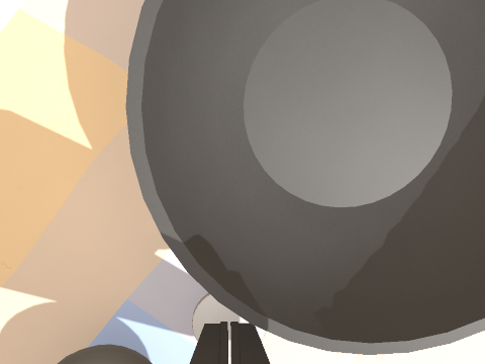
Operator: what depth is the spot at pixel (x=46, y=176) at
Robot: By my estimate, the spot at pixel (x=46, y=176) is 4.9 in from the camera.
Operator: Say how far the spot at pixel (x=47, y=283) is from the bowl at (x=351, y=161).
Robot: Going straight from the spot at pixel (x=47, y=283) to the bowl at (x=351, y=161) covers 3.8 in.
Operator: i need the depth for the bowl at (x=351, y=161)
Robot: The estimated depth of the bowl at (x=351, y=161) from the camera is 4.9 in.
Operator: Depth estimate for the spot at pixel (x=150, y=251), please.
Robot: In this image, the depth of the spot at pixel (x=150, y=251) is roughly 5.2 in.
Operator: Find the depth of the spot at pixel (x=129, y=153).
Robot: Along the camera's viewing axis, the spot at pixel (x=129, y=153) is 4.9 in out.
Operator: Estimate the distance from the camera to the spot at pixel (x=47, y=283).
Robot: The spot at pixel (x=47, y=283) appears at a camera distance of 5.2 in.
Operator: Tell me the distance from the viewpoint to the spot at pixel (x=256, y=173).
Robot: The estimated depth of the spot at pixel (x=256, y=173) from the camera is 4.8 in.
